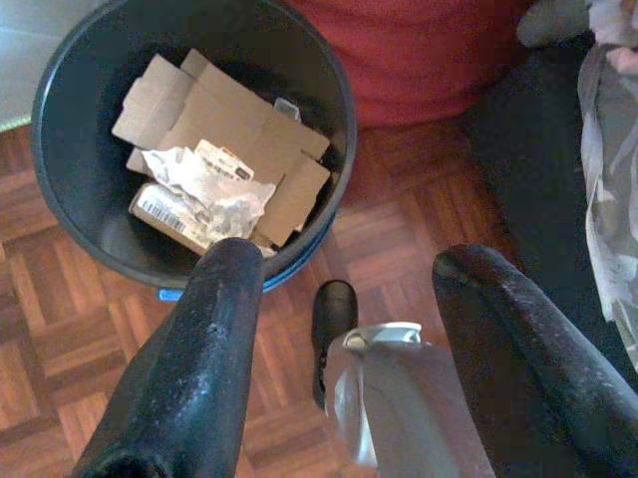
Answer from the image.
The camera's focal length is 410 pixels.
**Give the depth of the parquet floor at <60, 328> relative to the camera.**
~65 cm

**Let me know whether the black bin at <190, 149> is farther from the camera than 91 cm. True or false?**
False

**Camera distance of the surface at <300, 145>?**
~52 cm

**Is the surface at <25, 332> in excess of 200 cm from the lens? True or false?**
False

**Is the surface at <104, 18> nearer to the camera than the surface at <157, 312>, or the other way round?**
The surface at <104, 18>

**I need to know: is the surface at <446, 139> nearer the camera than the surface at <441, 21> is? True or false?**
False

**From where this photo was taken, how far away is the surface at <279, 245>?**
~48 cm

